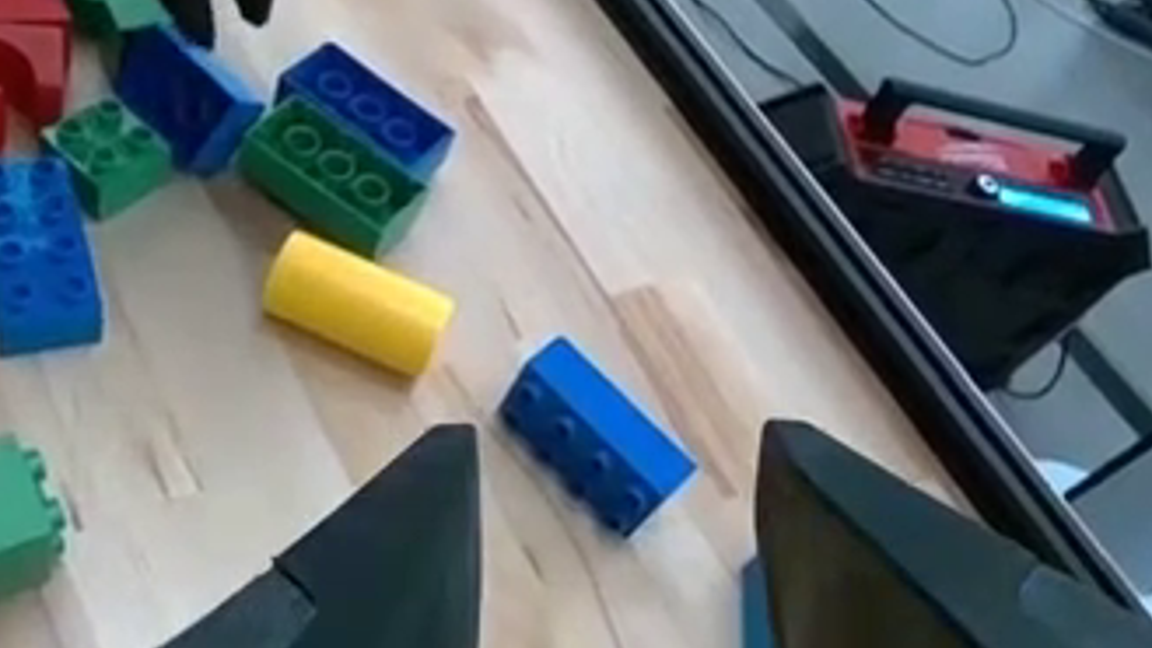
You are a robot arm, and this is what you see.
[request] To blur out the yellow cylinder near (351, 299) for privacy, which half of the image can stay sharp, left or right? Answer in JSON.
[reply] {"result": "right"}
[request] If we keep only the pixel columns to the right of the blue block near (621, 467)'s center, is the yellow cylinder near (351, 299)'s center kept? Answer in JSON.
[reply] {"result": "no"}
